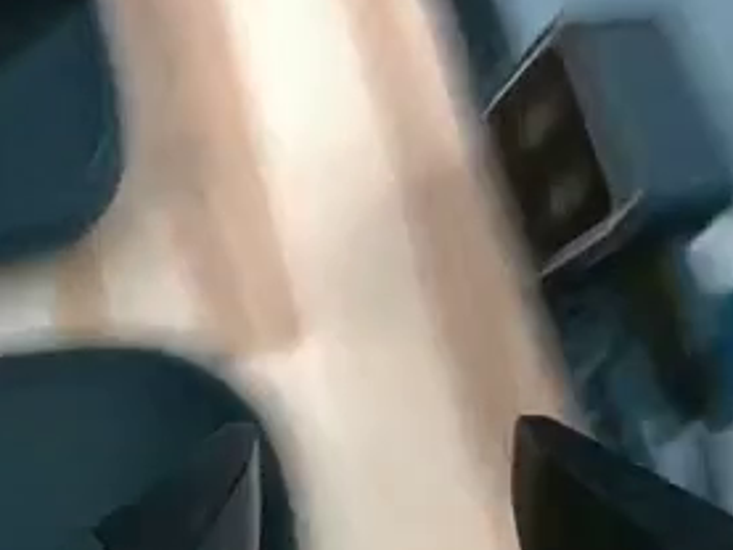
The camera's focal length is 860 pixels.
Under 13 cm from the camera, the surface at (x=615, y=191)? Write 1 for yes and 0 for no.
0
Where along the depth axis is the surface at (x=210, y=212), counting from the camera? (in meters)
0.211 m.
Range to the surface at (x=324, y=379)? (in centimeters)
20.3 cm.
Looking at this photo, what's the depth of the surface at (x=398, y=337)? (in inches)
8.3 in.
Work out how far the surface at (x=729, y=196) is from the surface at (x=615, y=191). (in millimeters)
23 mm.
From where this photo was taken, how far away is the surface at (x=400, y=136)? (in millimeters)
228 mm.
